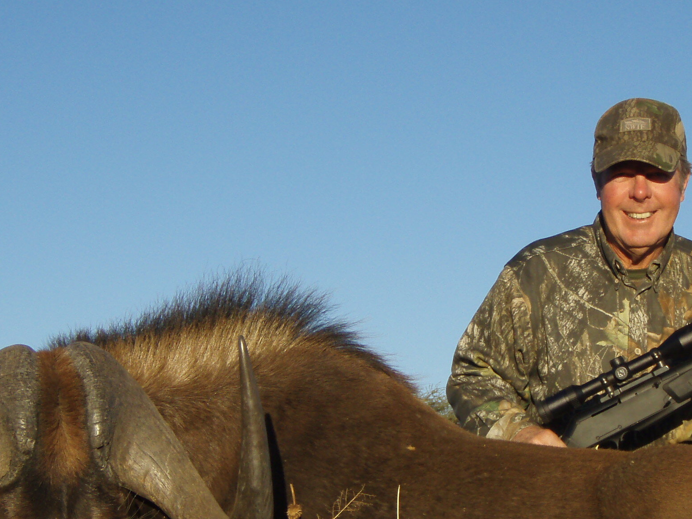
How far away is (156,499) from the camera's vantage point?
12.7 feet

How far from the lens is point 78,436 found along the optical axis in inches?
154

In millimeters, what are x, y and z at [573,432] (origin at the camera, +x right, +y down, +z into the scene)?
(1186, 907, 5675)

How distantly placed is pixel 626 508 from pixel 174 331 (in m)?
2.14

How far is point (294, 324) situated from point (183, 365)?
0.59m

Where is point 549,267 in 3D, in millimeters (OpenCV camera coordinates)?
(1245, 48, 6708)

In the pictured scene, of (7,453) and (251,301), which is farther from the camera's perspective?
(251,301)

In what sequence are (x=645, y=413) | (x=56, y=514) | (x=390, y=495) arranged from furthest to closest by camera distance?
1. (x=645, y=413)
2. (x=390, y=495)
3. (x=56, y=514)

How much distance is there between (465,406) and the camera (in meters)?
6.41

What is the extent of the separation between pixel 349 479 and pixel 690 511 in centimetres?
139

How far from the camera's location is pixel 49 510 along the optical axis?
3.79m

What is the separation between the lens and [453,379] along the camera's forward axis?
6.66m

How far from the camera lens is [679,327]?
6.24m

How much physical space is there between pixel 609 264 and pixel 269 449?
3.11 metres

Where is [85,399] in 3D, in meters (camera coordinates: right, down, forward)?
(-0.90, 0.49, 3.97)

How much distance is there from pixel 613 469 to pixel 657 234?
2461 mm

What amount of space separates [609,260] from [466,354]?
1059 millimetres

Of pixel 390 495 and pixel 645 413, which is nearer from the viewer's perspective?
pixel 390 495

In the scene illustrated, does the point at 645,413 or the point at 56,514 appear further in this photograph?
the point at 645,413

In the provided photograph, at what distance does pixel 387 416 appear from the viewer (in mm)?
4928

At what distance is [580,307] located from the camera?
6591 mm

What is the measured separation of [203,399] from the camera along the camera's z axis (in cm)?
470

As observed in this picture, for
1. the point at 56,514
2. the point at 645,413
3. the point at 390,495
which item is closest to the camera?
the point at 56,514
